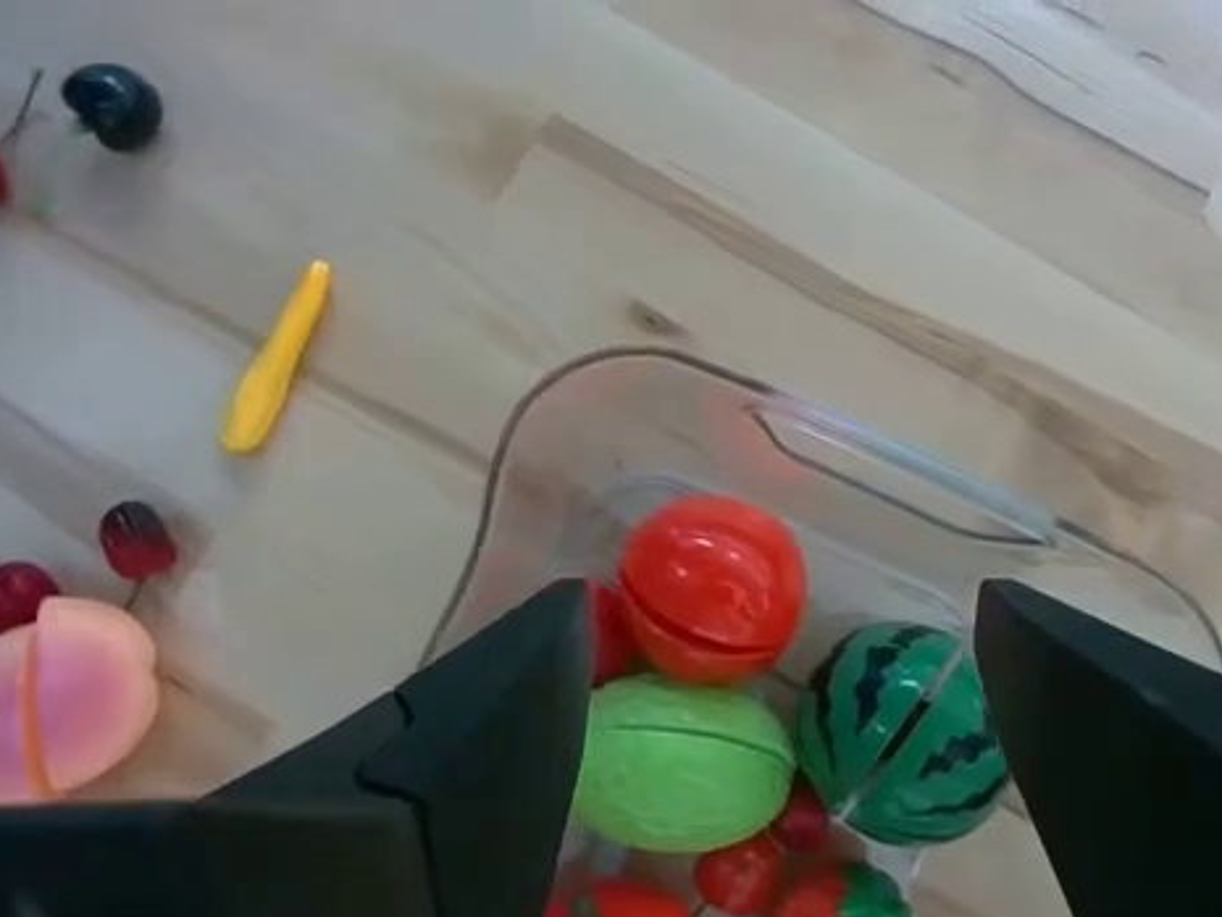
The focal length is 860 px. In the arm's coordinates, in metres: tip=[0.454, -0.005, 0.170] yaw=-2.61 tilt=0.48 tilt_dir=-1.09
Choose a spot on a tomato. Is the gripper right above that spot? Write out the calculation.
Tomato: at (710, 563)
Where the gripper would land: (753, 591)
Error right in the image: about -0.012 m
Error up in the image: about 0.007 m
Image right, in the arm's axes = (cos(yaw), sin(yaw)) = (cos(-2.61), sin(-2.61)) = (-0.862, -0.507)
Image up, in the arm's axes = (-sin(yaw), cos(yaw)) = (0.507, -0.862)
Move = error right * image right + error up * image up = -0.012 * (-0.862, -0.507) + 0.007 * (0.507, -0.862) = (0.014, 0.000) m
New position = tip + move = (0.454, -0.005) + (0.014, 0.000) = (0.468, -0.005) m
Distance to move = sqrt(0.014^2 + 0.000^2) = 0.014 m
Lined up (within 0.02 m)? 0.014 < 0.02, so yes
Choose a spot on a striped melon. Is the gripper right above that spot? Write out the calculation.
Striped melon: at (902, 760)
Where the gripper would land: (753, 591)
Error right in the image: about 0.038 m
Error up in the image: about -0.043 m
Image right, in the arm's axes = (cos(yaw), sin(yaw)) = (cos(-2.61), sin(-2.61)) = (-0.862, -0.507)
Image up, in the arm's axes = (-sin(yaw), cos(yaw)) = (0.507, -0.862)
Move = error right * image right + error up * image up = 0.038 * (-0.862, -0.507) + (-0.043) * (0.507, -0.862) = (-0.055, 0.018) m
New position = tip + move = (0.454, -0.005) + (-0.055, 0.018) = (0.399, 0.013) m
Distance to move = sqrt((-0.055)^2 + 0.018^2) = 0.058 m
Lined up (within 0.02 m)? 0.058 >= 0.02, so no
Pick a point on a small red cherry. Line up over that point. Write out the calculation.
Small red cherry: at (137, 542)
Where the gripper would land: (753, 591)
Error right in the image: about -0.184 m
Error up in the image: about 0.012 m
Image right, in the arm's axes = (cos(yaw), sin(yaw)) = (cos(-2.61), sin(-2.61)) = (-0.862, -0.507)
Image up, in the arm's axes = (-sin(yaw), cos(yaw)) = (0.507, -0.862)
Move = error right * image right + error up * image up = -0.184 * (-0.862, -0.507) + 0.012 * (0.507, -0.862) = (0.165, 0.083) m
New position = tip + move = (0.454, -0.005) + (0.165, 0.083) = (0.619, 0.078) m
Distance to move = sqrt(0.165^2 + 0.083^2) = 0.185 m
Lined up before the move (within 0.02 m)? 0.185 >= 0.02, so no
